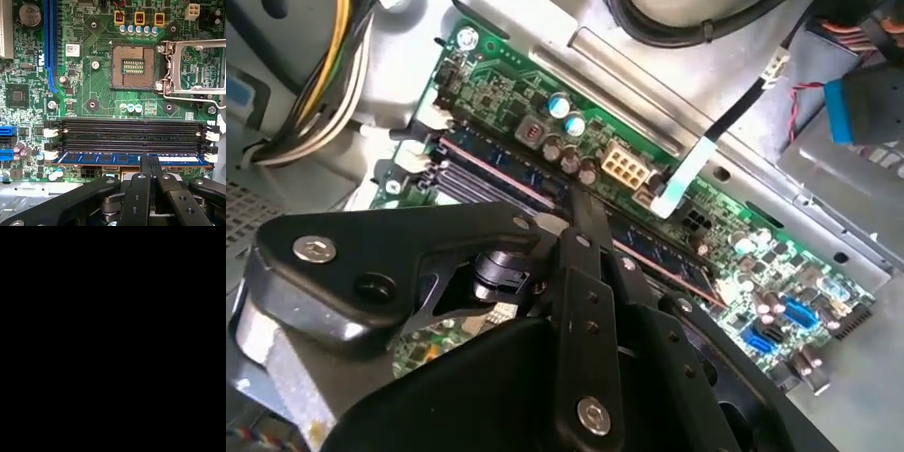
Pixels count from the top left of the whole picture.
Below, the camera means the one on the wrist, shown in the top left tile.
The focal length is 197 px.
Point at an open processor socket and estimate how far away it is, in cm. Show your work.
Pixel: (132, 65)
Opposite edges: (132, 89), (134, 45)
Size in the image = √((134 - 132)² + (89 - 45)²) = 44 px
True size ≈ 4.1 cm
Depth = focal length × true size / size in the image = 197 × 4.1 / 44 = 18.4 cm
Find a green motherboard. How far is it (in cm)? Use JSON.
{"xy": [100, 95], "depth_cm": 19.0}
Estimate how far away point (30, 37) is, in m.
0.182
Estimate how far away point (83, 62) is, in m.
0.186
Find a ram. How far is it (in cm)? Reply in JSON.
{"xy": [105, 159], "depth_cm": 17.2}
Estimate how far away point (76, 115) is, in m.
0.191
